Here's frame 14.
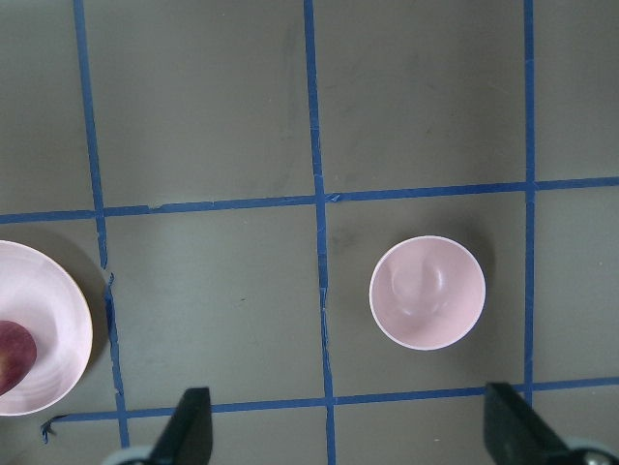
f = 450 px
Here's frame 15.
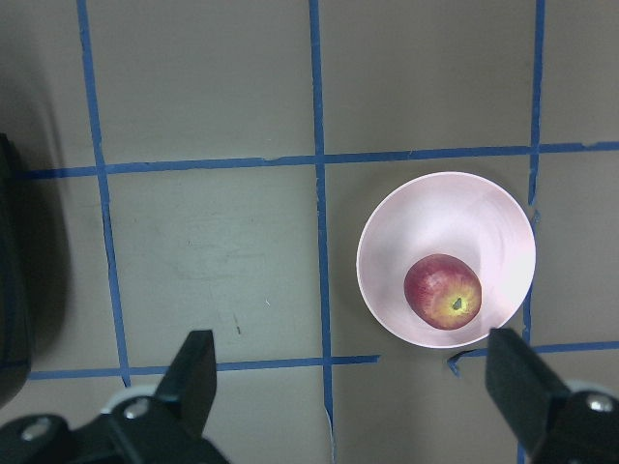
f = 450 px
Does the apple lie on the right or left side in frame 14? left
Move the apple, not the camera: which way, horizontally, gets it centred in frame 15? left
